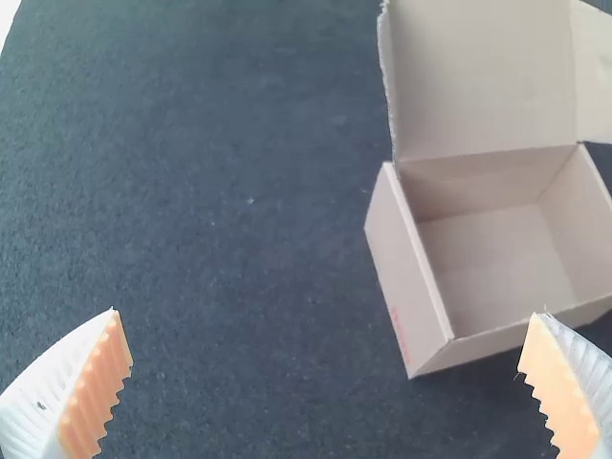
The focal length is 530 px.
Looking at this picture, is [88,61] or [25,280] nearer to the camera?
[25,280]

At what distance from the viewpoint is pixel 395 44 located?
0.304 metres

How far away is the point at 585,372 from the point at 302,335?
28.6cm

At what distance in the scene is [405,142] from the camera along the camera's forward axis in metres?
0.332

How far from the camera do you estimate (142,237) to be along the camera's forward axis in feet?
1.295

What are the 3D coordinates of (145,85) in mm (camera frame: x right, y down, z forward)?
(-181, -151, 473)

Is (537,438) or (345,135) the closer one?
(537,438)

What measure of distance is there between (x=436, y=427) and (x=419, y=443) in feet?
0.056

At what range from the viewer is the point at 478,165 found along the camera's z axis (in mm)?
367

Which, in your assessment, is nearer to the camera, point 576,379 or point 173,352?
point 576,379

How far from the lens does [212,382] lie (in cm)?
34.9

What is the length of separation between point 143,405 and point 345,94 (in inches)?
13.12

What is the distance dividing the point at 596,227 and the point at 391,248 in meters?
0.169

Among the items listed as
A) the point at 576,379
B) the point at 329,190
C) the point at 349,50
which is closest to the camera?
the point at 576,379

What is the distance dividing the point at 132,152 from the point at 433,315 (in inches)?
11.62

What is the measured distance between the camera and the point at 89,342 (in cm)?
10.6

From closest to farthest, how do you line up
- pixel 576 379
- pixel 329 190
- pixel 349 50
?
pixel 576 379 < pixel 329 190 < pixel 349 50

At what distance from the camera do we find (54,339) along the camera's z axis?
0.345 metres

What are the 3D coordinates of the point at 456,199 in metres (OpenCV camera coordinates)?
(0.099, -0.031, 0.405)

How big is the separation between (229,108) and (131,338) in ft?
0.749

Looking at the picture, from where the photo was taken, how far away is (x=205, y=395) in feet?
1.127

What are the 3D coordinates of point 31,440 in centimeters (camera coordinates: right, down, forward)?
(-5.7, 3.9, 7.8)

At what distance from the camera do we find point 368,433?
0.344 m
